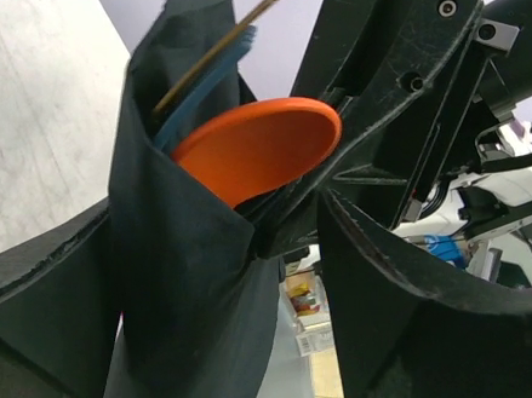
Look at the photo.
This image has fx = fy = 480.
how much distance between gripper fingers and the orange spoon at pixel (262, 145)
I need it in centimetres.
Approximately 5.0 cm
